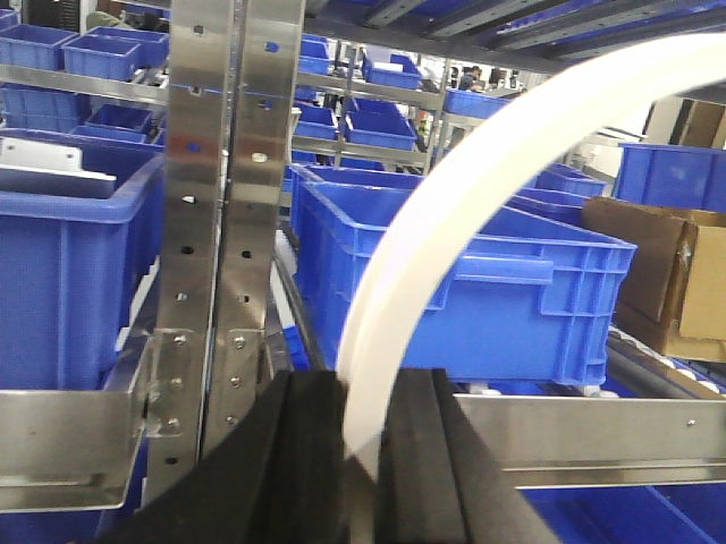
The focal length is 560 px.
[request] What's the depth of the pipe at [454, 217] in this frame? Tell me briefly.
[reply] 3.6 inches.
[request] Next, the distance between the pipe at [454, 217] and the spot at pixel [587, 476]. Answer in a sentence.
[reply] My estimate is 24.4 inches.
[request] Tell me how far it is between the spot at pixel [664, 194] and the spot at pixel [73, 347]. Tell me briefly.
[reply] Approximately 38.9 inches.
